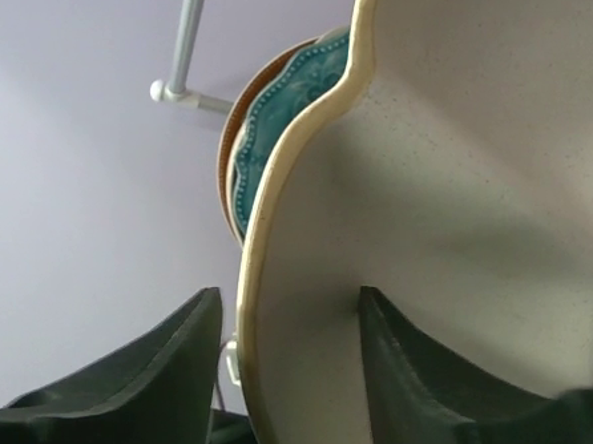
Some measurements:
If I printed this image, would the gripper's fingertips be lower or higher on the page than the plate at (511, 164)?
Lower.

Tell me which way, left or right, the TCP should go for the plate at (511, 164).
Right.

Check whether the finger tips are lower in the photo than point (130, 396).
No.

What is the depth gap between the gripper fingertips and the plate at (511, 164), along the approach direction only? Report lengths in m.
Approx. 0.039 m.

